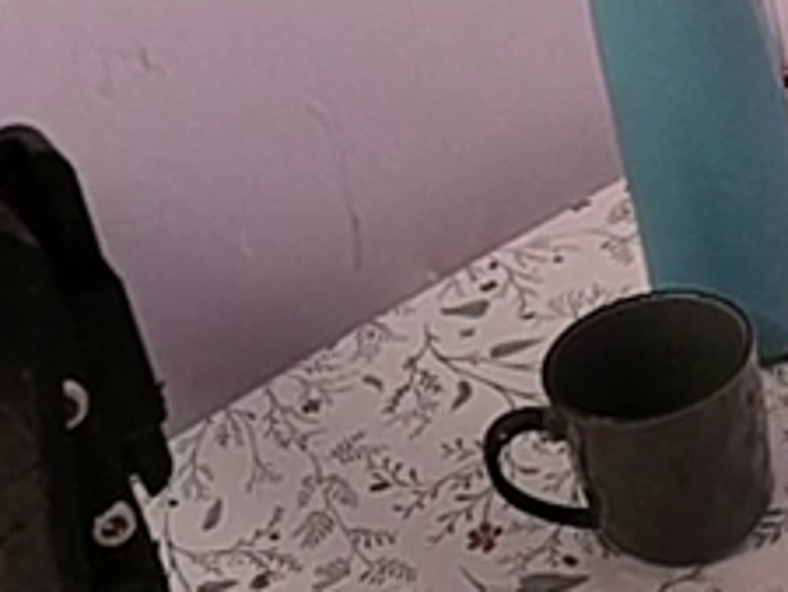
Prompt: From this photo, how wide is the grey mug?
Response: 4.1 inches

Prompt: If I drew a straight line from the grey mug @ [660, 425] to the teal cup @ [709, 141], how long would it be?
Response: 6.1 inches

